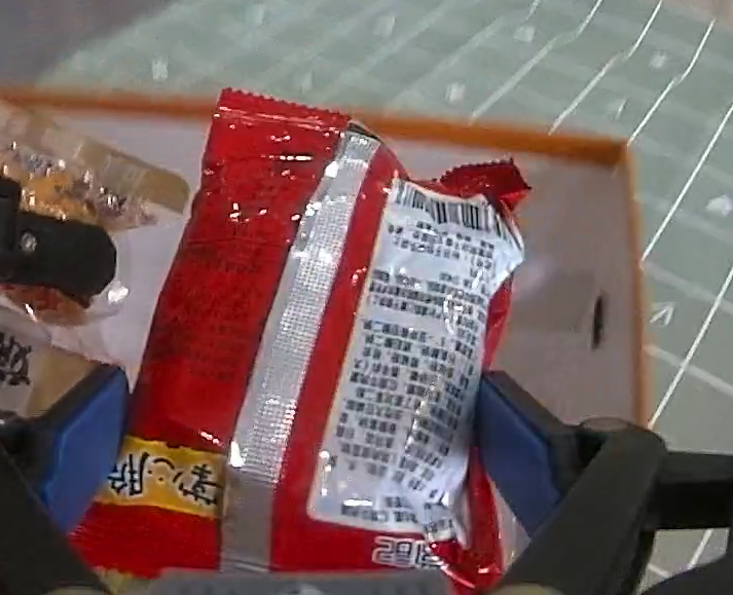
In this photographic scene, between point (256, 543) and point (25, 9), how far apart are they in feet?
5.69

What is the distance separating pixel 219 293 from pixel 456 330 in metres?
0.04

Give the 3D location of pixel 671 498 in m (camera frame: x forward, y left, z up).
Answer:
(0.088, -0.038, -0.026)

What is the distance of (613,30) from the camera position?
550mm

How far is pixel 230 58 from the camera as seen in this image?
0.54 metres

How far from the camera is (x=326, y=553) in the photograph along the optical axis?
4.97 inches

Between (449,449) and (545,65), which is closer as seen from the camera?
(449,449)

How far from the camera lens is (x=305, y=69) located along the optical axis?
1.729ft

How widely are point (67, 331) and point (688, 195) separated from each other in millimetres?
362

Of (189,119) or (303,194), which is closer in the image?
(303,194)

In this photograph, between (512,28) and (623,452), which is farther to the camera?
(512,28)

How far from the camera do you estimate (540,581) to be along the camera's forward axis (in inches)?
2.57

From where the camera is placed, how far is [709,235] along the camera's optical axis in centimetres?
40.3

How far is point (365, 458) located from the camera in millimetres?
129

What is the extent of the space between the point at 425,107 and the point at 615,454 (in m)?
0.42

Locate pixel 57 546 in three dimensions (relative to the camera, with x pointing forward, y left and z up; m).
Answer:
(0.066, 0.029, -0.024)

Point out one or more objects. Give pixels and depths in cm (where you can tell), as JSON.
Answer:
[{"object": "red foil snack packet", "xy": [326, 334], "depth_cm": 13.5}, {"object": "clear bag", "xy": [48, 170]}, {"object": "box", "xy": [619, 231]}]

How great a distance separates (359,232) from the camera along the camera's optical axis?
0.14 m
